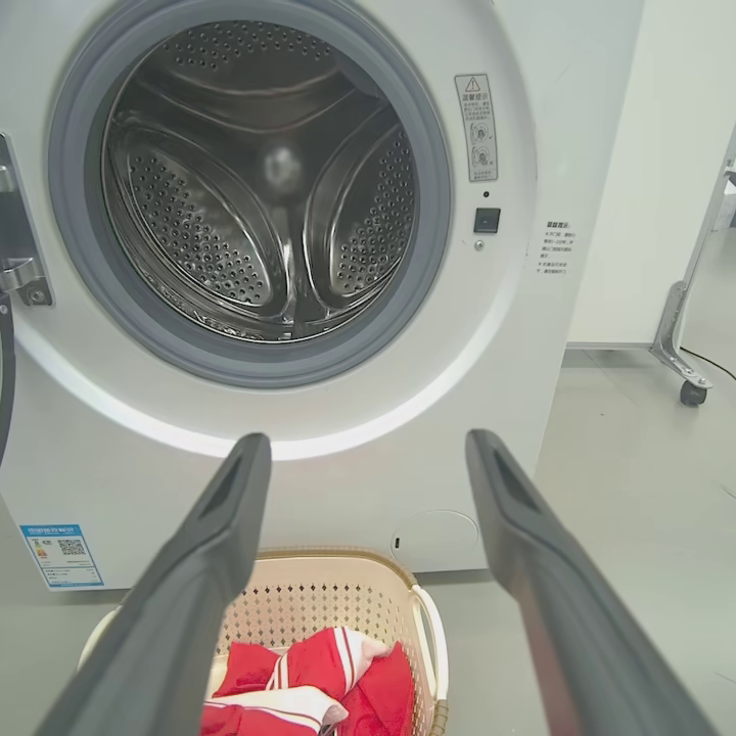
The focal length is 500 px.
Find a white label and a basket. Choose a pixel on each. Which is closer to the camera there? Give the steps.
White label: at (469, 83), depth: about 36.1 cm
Basket: at (315, 589), depth: about 53.0 cm
Comparison: 36.1 < 53.0
Closer to the camera: white label
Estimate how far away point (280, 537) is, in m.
0.61
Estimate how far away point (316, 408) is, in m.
0.50
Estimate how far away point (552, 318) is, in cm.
45.4
